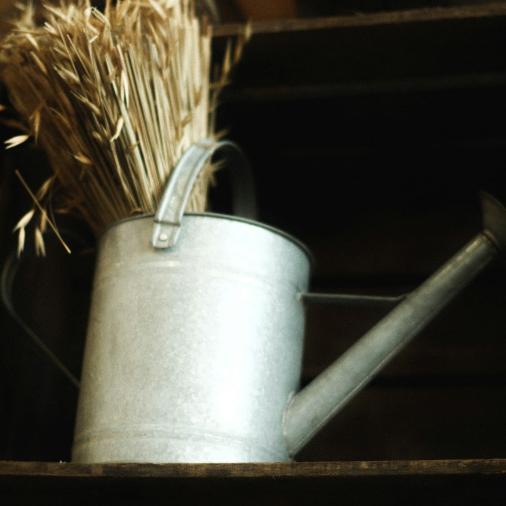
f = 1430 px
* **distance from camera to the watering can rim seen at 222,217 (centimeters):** 106
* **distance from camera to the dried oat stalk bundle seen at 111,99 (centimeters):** 108
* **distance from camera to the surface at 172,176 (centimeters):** 106
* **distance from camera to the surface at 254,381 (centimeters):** 102
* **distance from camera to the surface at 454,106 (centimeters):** 121
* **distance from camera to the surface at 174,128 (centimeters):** 111
